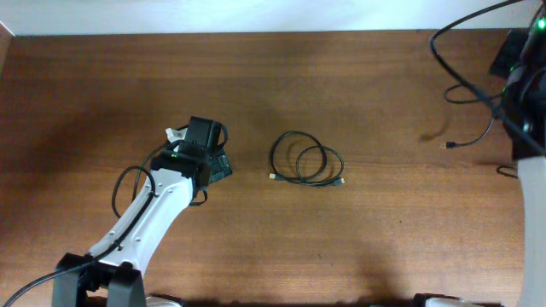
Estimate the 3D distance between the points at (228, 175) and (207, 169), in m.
0.181
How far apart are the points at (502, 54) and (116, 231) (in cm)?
56.8
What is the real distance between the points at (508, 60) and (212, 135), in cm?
46.9
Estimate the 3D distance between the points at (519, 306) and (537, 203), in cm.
11.2
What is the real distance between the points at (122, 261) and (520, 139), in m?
0.460
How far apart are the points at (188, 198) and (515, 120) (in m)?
0.437
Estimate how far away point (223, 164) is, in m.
0.813
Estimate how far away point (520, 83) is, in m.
0.452
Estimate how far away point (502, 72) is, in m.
0.555
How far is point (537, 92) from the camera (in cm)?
42.9
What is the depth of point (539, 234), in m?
0.401
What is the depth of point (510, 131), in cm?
42.6
